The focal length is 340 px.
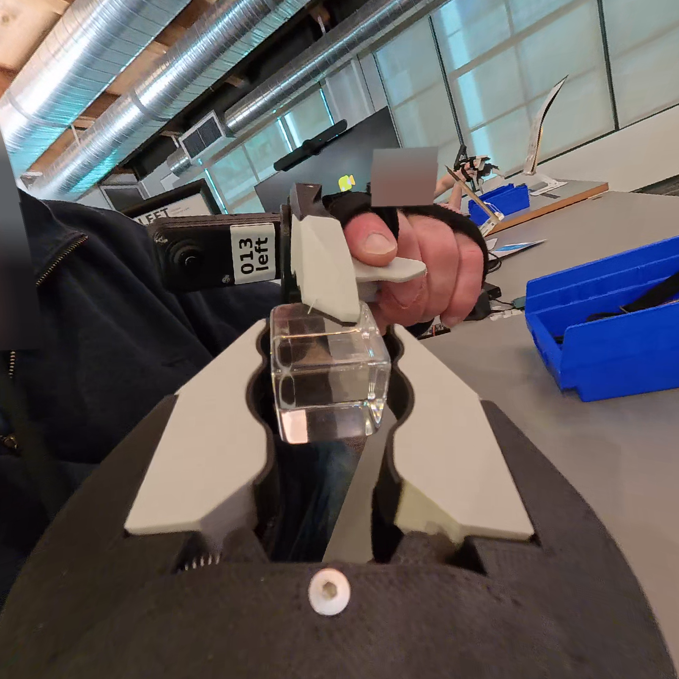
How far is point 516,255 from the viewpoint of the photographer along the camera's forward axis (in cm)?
119.6

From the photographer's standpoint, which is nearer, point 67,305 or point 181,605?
point 181,605

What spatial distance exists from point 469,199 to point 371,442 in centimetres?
188.6

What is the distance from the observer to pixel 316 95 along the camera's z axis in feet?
15.32

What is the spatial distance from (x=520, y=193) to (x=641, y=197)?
65.3cm

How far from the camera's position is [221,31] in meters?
2.93

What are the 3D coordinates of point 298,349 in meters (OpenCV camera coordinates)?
(-0.013, 0.004, 0.104)

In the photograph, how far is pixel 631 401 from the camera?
14.75 inches

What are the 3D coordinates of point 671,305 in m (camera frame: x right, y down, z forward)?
(0.306, -0.030, 0.328)

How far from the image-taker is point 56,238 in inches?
12.18

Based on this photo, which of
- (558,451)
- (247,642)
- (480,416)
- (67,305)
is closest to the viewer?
(247,642)

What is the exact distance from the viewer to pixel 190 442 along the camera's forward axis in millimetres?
76

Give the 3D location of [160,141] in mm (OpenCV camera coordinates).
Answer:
(-2521, -2747, 4867)

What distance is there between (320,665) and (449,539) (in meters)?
0.03

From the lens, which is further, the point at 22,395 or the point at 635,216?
the point at 635,216

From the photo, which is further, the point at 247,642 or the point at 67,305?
the point at 67,305

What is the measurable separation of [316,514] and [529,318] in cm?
43.0

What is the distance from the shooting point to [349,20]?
12.529ft

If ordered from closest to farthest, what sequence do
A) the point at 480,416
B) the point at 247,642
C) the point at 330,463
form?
the point at 247,642 < the point at 480,416 < the point at 330,463

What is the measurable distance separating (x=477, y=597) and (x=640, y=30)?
18.704ft

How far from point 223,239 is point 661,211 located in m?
1.26

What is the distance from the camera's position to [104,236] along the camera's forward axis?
1.208ft

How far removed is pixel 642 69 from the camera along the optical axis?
3.84 meters
